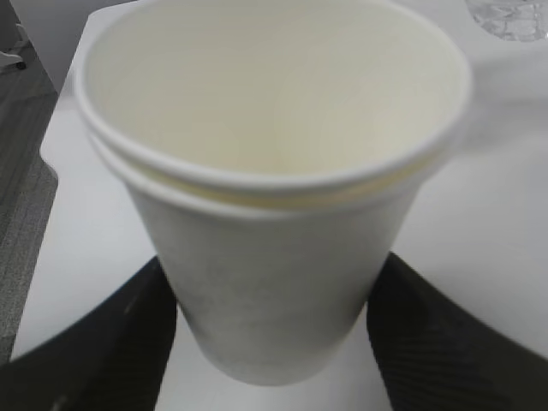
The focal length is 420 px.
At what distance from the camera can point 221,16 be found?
10.1 centimetres

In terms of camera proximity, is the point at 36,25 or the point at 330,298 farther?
the point at 36,25

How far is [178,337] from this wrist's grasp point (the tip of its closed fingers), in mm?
104

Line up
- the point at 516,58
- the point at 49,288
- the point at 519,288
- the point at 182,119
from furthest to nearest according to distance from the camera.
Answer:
the point at 516,58 → the point at 49,288 → the point at 519,288 → the point at 182,119

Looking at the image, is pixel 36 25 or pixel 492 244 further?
pixel 36 25

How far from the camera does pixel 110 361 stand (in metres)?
0.07

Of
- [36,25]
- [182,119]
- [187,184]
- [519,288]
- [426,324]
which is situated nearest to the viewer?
[187,184]

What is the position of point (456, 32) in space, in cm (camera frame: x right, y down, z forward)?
(18.5, -16.1, 43.3)

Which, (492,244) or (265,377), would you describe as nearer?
(265,377)

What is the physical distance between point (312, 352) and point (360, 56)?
0.07 meters

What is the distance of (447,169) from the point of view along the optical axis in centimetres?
27.1

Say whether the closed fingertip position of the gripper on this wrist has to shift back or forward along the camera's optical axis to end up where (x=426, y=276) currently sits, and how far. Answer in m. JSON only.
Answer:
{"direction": "forward", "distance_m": 0.089}

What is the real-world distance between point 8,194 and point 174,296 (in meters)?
1.58

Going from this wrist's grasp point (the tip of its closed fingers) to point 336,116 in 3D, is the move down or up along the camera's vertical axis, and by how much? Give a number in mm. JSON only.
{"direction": "up", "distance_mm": 45}

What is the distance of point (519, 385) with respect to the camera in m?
0.06

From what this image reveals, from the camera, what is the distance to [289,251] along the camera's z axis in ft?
0.22

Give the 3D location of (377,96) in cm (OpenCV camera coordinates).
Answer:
(2.4, -2.2, 10.0)

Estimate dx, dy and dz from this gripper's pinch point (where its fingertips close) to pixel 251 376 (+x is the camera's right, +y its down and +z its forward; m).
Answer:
(-0.006, 0.027, -0.002)

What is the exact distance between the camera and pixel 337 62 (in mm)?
105

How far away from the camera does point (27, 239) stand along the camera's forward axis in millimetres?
1241

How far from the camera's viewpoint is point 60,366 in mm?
68

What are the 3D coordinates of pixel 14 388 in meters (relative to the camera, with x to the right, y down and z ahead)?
(-0.038, 0.029, 0.062)

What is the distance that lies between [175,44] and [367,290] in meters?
0.07

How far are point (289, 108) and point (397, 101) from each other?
0.03 metres

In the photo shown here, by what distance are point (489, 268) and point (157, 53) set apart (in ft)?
0.61

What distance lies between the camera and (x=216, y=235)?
0.07 metres

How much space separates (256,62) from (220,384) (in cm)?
13.9
